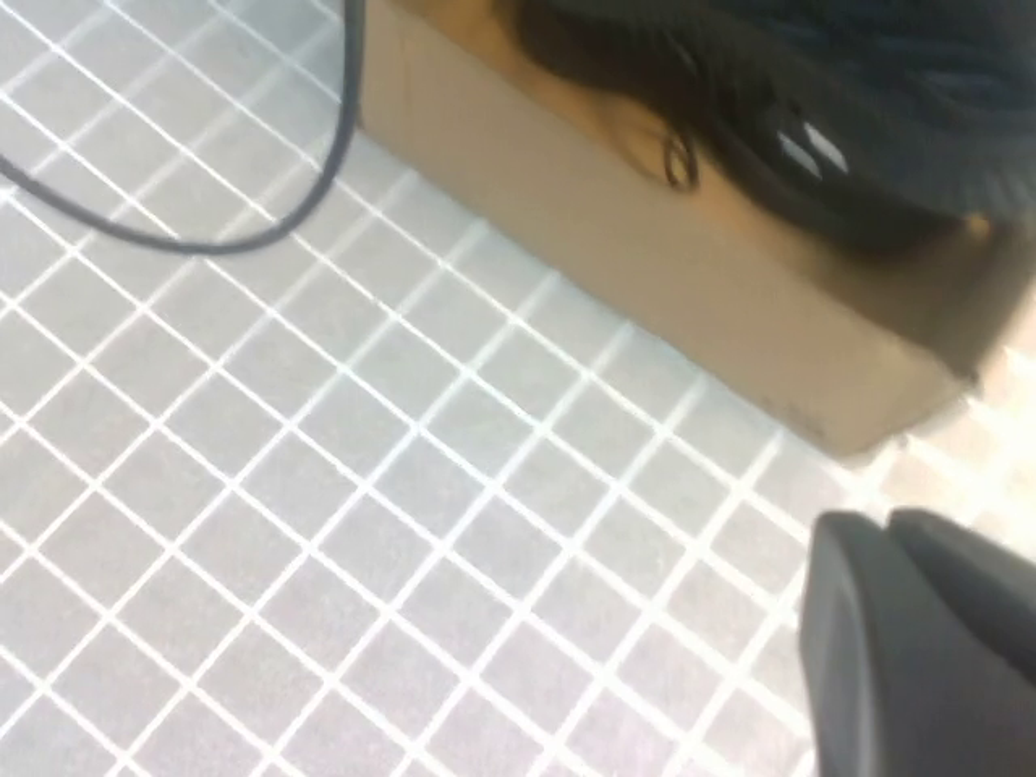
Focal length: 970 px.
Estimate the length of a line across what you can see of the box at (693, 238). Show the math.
Real size ≈ 30.7 cm
Opposite edges: (364, 95), (983, 364)
Size in the image = √((983 − 364)² + (364 − 95)²) = 675 px
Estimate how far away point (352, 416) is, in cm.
47.9
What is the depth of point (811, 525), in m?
0.48
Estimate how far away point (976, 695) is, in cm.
7.4
